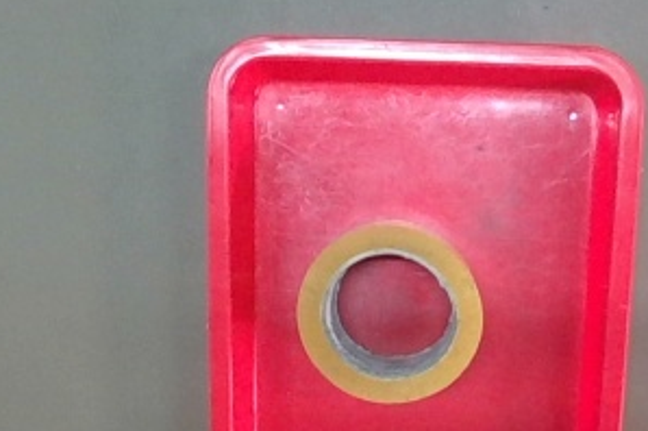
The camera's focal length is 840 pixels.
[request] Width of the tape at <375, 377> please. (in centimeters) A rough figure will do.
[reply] I'd estimate 11 centimeters.
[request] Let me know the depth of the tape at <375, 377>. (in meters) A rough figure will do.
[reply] I'd estimate 0.52 meters.
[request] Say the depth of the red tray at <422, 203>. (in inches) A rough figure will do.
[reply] Looks like 22 inches.
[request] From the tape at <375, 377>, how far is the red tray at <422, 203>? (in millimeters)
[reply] They're about 118 millimeters apart.
